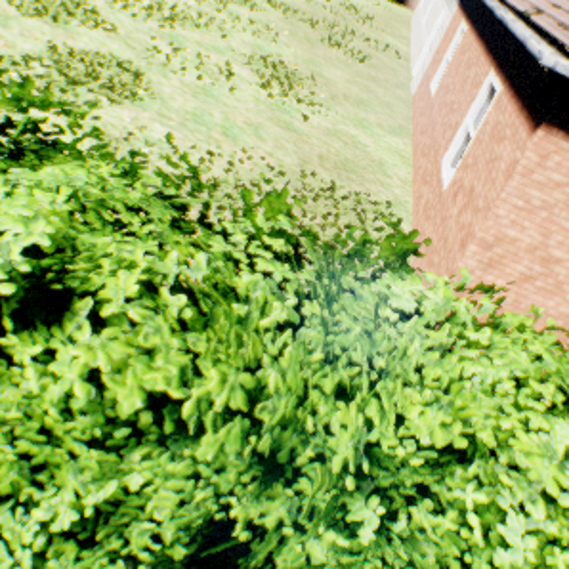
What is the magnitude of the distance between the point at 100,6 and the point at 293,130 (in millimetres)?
4679

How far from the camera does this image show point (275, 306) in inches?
108

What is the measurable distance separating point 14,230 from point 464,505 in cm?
221

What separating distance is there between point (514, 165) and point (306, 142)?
5.11 metres

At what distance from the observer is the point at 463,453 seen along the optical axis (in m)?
2.88

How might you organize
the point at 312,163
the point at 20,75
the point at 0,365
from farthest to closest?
the point at 312,163 > the point at 20,75 > the point at 0,365

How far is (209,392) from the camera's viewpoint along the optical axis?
7.55 feet

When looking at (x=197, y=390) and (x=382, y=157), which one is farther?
(x=382, y=157)

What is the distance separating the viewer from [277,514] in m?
3.01

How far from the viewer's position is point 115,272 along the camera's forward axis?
2.52 m

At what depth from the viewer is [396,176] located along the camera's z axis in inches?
411

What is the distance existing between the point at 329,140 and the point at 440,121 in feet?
6.55

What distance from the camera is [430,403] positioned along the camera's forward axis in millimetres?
2541

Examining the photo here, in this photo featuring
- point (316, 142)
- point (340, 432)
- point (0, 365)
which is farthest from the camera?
point (316, 142)

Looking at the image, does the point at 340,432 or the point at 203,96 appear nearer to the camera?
the point at 340,432

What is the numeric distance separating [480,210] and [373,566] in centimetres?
397

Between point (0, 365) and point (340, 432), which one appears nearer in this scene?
point (340, 432)

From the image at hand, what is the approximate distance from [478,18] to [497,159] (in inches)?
227

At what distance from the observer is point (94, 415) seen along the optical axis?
9.04 ft

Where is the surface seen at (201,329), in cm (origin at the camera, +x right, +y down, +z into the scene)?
(-32, 16, 271)

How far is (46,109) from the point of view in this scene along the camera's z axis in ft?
11.4

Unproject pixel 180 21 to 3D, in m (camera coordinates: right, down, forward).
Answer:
(-2.18, -5.62, 12.87)

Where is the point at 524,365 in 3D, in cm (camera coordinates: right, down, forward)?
(112, 37, 278)
